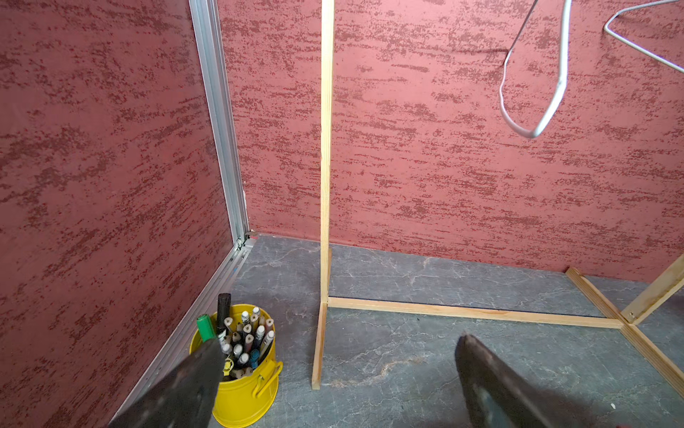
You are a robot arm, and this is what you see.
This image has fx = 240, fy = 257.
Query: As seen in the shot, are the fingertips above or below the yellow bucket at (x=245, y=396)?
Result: Above.
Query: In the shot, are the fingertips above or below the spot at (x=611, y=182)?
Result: Below.
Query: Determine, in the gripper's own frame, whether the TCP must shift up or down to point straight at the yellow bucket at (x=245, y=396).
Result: Down.
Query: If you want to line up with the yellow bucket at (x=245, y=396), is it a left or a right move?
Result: Left.
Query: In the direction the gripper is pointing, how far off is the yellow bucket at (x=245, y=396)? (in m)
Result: 0.09 m.
